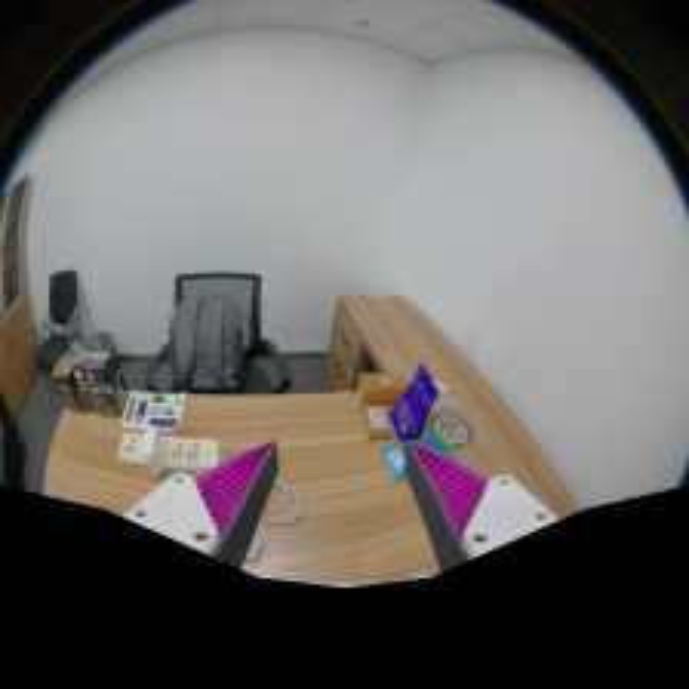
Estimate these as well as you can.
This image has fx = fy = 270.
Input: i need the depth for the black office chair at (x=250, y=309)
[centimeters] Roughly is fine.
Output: 115 centimeters
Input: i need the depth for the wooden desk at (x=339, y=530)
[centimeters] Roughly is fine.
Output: 45 centimeters
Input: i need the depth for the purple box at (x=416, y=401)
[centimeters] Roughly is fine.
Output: 67 centimeters
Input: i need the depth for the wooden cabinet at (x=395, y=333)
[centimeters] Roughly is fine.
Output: 121 centimeters
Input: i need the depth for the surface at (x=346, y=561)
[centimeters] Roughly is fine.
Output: 39 centimeters
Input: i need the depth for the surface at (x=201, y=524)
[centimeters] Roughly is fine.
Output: 6 centimeters
